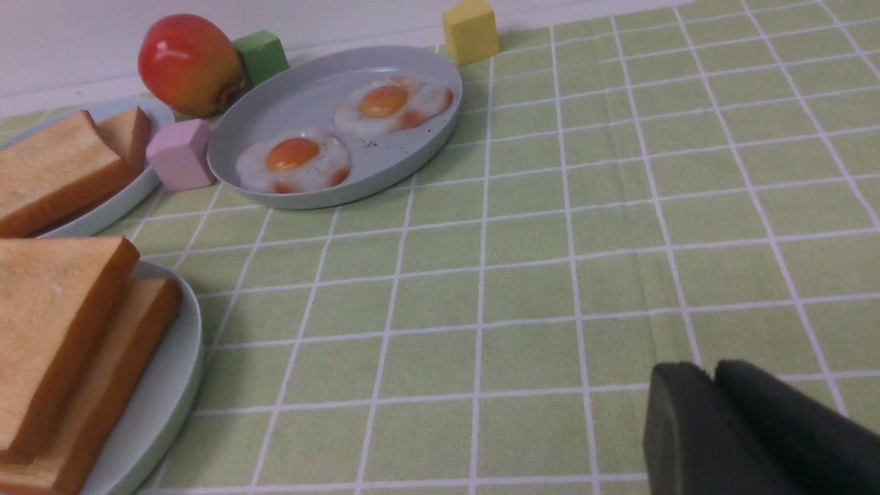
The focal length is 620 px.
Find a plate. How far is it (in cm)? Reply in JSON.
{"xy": [291, 104], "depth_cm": 50.0}
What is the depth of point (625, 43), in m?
0.471
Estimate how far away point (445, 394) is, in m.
0.281
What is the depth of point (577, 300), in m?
0.305
